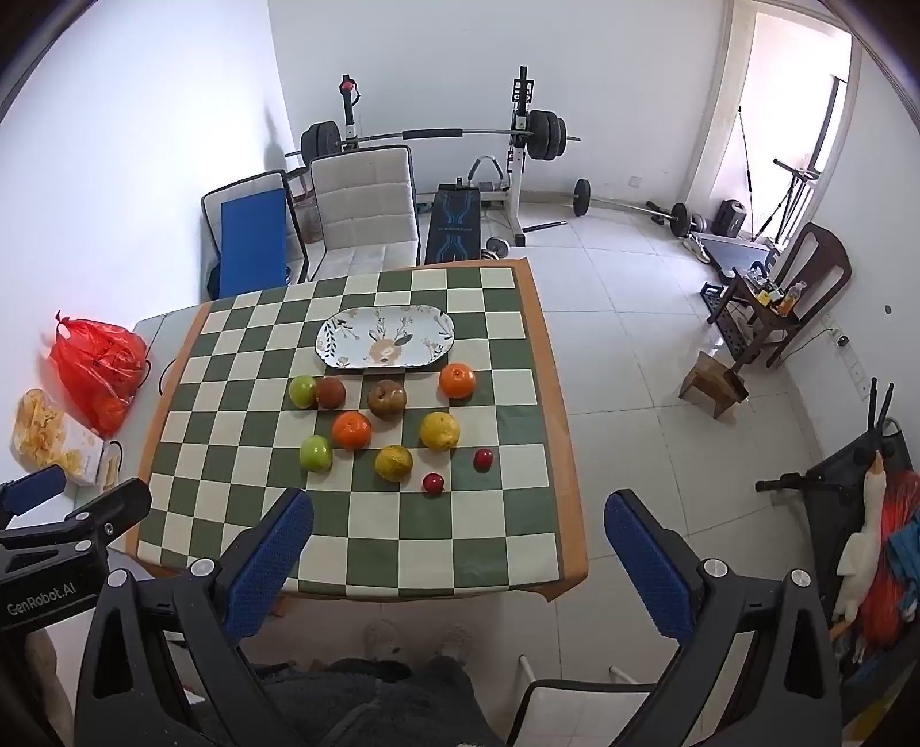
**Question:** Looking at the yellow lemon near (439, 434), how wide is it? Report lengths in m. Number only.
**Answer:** 0.060

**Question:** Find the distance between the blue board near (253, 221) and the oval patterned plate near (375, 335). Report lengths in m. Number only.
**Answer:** 0.906

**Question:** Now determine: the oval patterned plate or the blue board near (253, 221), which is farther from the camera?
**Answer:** blue board

